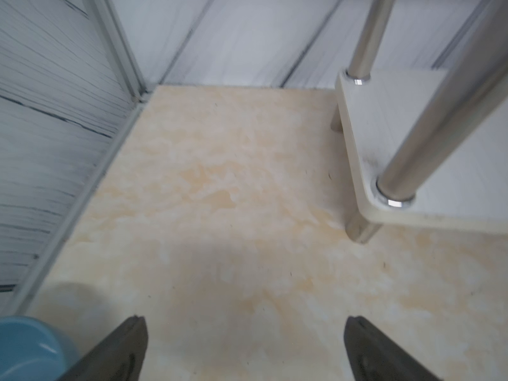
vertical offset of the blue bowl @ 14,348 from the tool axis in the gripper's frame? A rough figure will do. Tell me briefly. Around 71mm down, I think.
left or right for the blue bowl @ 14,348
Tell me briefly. For the blue bowl @ 14,348, it's left.
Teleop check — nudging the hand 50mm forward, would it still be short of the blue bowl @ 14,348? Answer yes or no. no
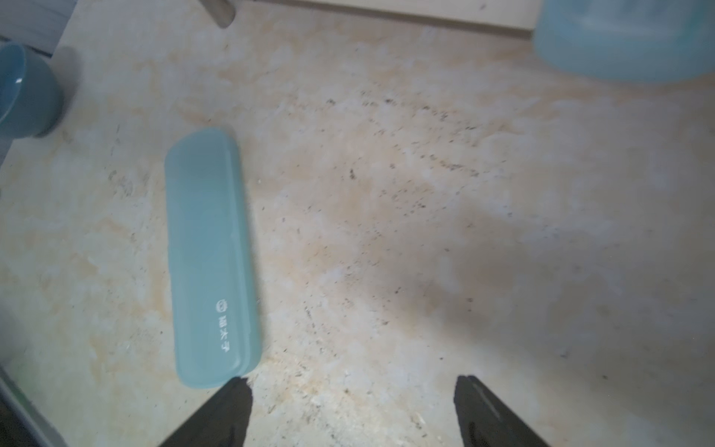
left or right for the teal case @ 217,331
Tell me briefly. For the teal case @ 217,331, it's left.
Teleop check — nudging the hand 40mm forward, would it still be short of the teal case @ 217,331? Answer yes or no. yes
